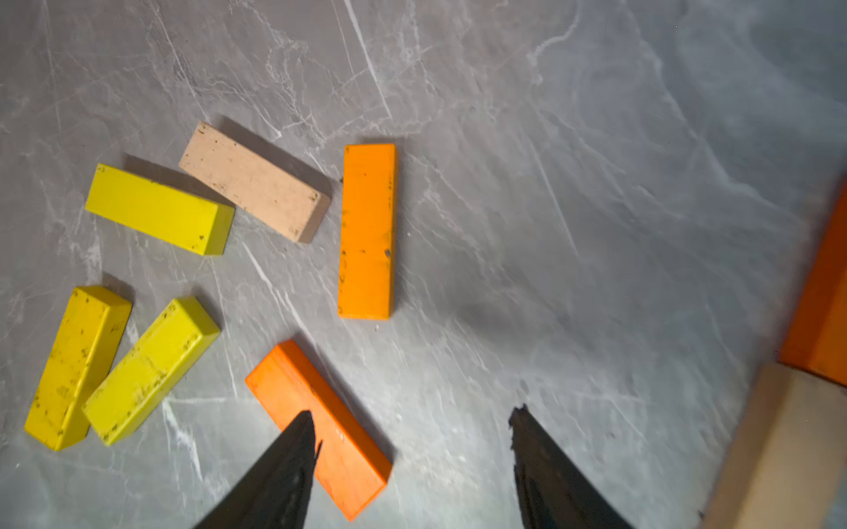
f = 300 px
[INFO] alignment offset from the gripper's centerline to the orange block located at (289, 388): left 7.0 cm and down 4.4 cm
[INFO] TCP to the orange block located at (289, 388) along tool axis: 5.3 cm
